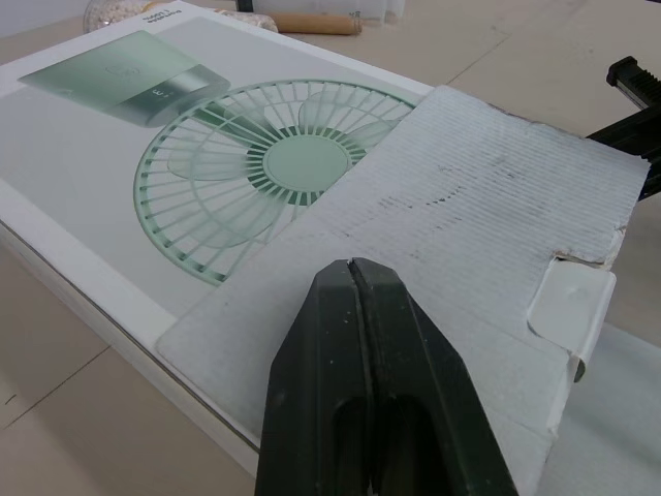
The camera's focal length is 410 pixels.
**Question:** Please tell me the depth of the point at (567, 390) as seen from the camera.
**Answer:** Somewhere near 8.8 cm.

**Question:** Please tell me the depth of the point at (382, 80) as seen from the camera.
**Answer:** Somewhere near 17.7 cm.

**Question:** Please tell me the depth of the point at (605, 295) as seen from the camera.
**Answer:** Somewhere near 10.4 cm.

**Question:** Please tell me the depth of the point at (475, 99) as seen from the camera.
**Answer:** Somewhere near 16.6 cm.

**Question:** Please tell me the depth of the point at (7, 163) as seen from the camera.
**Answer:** Somewhere near 13.5 cm.

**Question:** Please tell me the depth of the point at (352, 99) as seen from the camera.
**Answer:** Somewhere near 16.5 cm.

